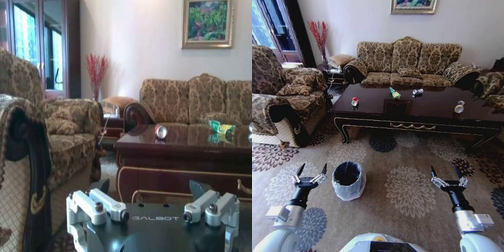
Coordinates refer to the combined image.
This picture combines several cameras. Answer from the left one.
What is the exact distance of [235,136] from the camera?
0.98 m

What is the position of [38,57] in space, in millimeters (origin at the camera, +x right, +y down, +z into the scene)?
(-1383, -821, 2851)

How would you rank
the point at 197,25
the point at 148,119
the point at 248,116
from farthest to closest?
the point at 197,25 → the point at 248,116 → the point at 148,119

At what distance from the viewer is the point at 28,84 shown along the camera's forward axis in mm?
1641

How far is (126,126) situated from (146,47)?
4.240 ft

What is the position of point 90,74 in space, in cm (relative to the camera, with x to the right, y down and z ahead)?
(-58.5, -63.8, 288.8)

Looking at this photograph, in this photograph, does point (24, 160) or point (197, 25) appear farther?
point (197, 25)

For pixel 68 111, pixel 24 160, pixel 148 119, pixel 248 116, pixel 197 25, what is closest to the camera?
pixel 24 160

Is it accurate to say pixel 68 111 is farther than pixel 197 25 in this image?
No

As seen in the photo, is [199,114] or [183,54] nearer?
[199,114]

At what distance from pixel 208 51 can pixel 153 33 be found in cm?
94.2

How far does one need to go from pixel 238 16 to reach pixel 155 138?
104.06 inches

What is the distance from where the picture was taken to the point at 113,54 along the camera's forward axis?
300.8 cm

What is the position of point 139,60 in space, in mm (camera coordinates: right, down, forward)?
(246, -851, 2919)

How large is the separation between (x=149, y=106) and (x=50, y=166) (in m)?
1.81

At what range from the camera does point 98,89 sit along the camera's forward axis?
116.40 inches

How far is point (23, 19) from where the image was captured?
291.7 cm

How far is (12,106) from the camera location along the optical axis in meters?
0.74

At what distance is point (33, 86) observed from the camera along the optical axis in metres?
1.71

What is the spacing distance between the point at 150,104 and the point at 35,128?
1919mm

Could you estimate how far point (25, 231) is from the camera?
879mm

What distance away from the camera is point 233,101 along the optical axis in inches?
91.81

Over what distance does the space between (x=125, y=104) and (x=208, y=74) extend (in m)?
1.44
